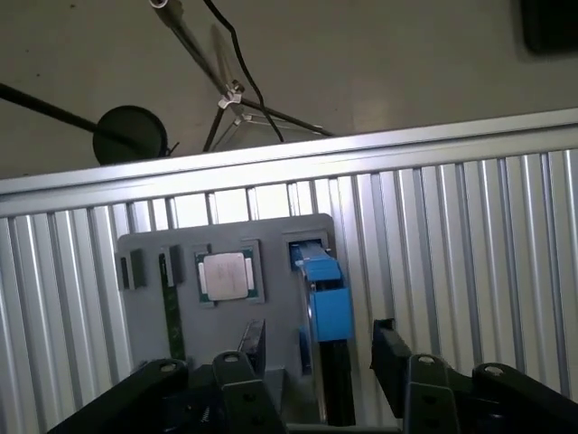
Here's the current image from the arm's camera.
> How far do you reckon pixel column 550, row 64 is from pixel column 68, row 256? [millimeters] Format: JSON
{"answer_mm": 1410}
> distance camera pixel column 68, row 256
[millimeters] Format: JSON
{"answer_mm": 346}
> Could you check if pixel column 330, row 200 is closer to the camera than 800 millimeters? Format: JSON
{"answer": true}
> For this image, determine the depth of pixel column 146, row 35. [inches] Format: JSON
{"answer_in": 45.1}
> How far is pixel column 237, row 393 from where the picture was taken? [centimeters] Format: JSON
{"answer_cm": 9.1}
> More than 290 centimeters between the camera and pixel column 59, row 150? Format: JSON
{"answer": false}
